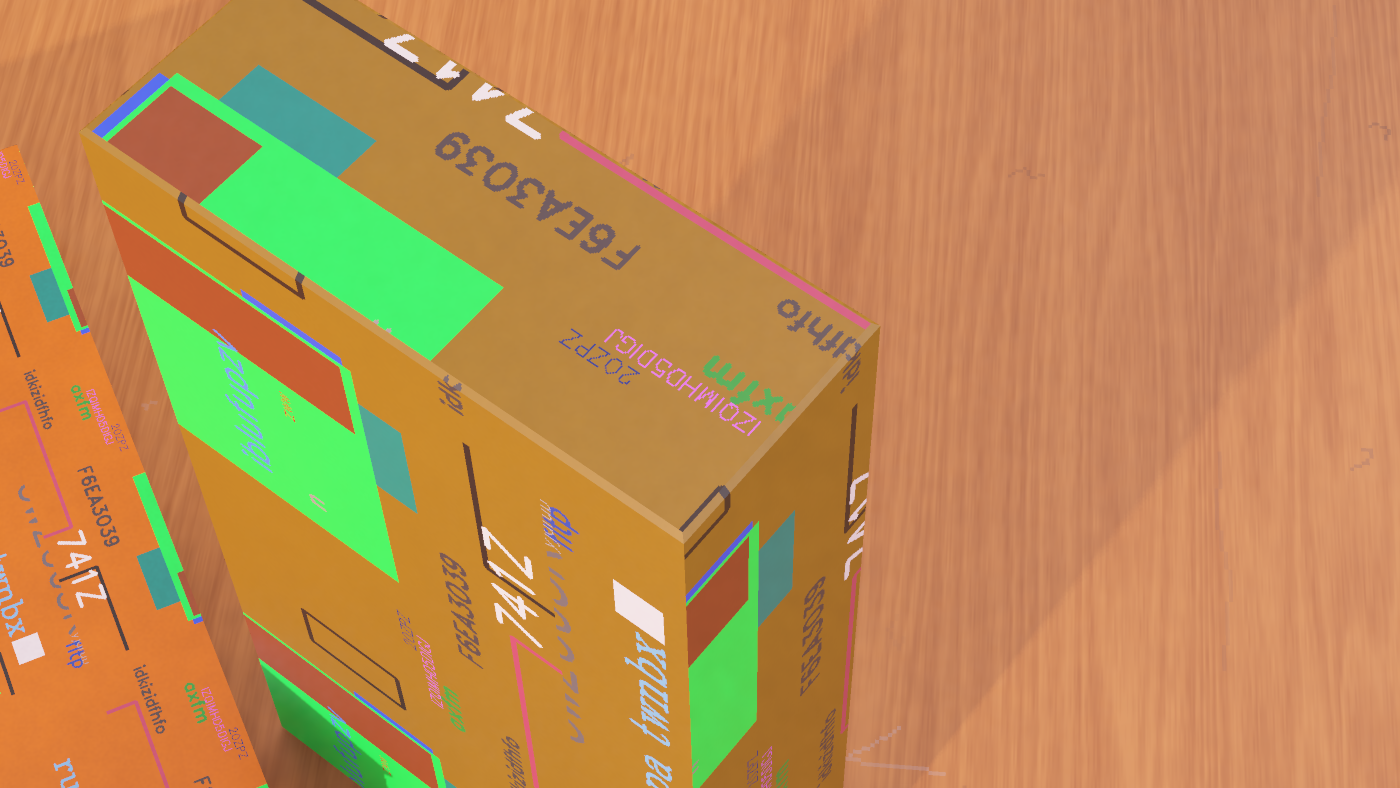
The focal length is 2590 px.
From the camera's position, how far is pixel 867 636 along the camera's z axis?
48.5 cm

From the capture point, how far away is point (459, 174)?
1.063 ft

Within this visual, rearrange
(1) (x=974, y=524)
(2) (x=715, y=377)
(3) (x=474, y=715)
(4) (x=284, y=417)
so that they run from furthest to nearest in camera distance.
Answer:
(1) (x=974, y=524), (3) (x=474, y=715), (4) (x=284, y=417), (2) (x=715, y=377)

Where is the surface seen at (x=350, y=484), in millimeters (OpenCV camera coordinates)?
(-48, 12, 357)

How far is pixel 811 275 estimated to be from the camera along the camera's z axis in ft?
1.74

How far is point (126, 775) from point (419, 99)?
6.38 inches

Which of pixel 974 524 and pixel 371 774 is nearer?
pixel 371 774

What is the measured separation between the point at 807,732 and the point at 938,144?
195mm

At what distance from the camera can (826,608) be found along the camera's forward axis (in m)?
0.36

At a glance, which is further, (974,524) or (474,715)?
(974,524)

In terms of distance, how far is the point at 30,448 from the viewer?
0.48 metres

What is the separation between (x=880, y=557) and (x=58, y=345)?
0.16 meters

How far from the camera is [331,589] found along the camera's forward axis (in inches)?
15.61

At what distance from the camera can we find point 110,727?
44.5cm

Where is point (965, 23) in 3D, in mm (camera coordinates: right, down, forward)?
(58, -81, 567)

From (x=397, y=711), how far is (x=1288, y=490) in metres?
0.18

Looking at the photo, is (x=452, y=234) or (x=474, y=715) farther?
(x=474, y=715)

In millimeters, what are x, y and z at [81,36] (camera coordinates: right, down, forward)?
(-136, -78, 568)

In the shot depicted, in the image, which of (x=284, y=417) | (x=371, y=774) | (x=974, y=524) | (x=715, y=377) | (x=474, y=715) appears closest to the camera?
(x=715, y=377)

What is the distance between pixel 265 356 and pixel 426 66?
0.145ft

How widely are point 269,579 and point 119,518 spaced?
0.07 m

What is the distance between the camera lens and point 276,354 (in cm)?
34.0

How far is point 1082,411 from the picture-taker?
512 mm
